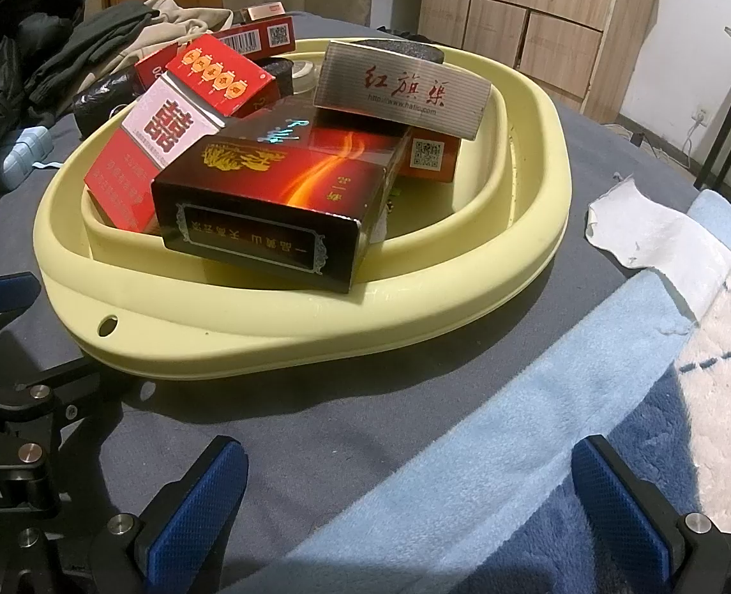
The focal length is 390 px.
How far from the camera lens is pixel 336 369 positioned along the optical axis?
12.2cm

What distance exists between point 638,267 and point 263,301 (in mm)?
149

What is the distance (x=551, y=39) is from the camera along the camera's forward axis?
1250mm

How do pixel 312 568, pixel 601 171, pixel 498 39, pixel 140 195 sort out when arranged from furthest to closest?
pixel 498 39 > pixel 601 171 > pixel 140 195 > pixel 312 568

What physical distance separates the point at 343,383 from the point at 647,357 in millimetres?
103

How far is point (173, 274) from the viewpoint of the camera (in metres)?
0.12

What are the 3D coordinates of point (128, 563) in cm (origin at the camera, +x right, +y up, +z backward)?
(-4.5, -4.6, -4.9)

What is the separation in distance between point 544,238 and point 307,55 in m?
0.24

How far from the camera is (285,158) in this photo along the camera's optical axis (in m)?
0.10

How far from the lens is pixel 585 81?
4.110ft

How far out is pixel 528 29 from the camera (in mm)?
1306

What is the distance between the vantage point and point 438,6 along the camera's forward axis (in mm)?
1626

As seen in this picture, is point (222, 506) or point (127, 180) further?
point (127, 180)

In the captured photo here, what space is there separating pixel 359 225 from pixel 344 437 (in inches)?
2.40

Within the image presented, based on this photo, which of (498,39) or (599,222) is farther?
(498,39)

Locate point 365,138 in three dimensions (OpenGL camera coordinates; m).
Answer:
(-0.001, 0.048, -0.113)

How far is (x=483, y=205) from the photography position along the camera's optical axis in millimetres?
124

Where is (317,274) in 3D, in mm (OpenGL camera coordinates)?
(-12, 5, -94)

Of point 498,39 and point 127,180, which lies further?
point 498,39

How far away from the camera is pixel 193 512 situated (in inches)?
2.75

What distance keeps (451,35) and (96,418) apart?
213.9cm

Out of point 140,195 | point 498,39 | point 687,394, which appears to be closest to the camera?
point 687,394

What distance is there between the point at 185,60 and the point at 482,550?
0.701 feet
